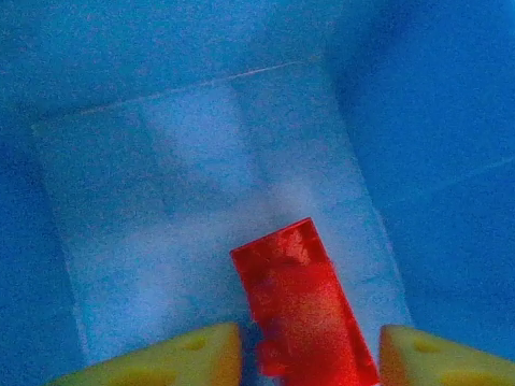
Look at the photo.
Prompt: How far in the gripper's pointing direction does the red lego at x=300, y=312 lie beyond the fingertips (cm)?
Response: ~1.1 cm

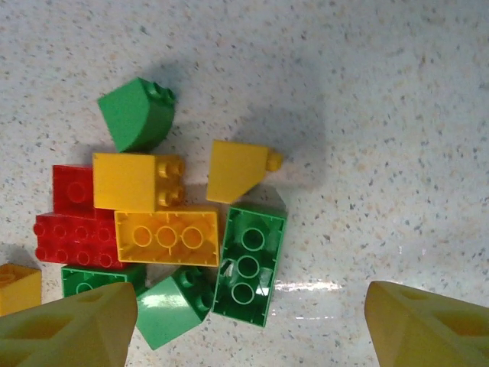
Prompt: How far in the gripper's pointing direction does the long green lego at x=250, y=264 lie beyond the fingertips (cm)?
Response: ~6.6 cm

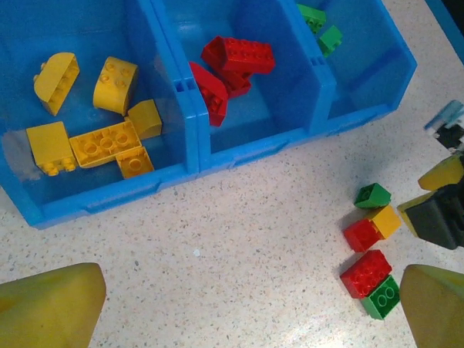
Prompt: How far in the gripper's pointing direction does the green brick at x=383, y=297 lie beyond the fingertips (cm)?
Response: ~19.3 cm

